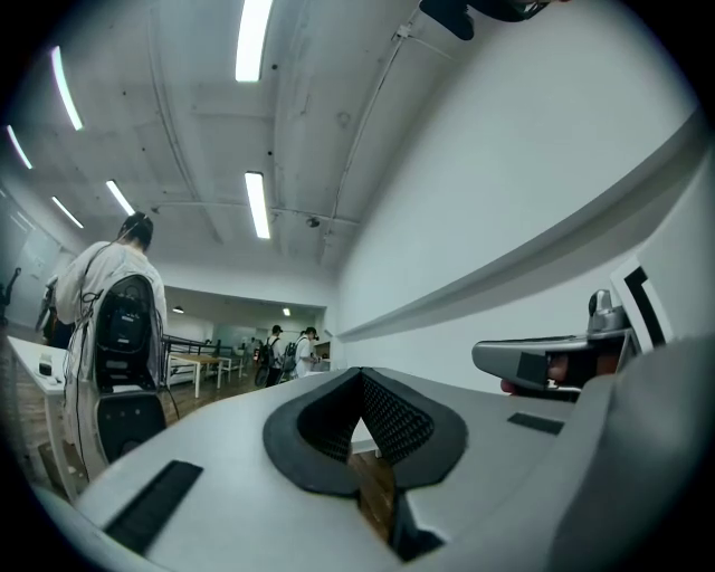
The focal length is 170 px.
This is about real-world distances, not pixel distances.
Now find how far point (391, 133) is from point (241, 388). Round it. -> 556 cm
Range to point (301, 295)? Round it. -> 348 cm
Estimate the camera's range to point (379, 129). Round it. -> 136 cm
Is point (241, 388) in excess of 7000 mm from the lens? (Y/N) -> N
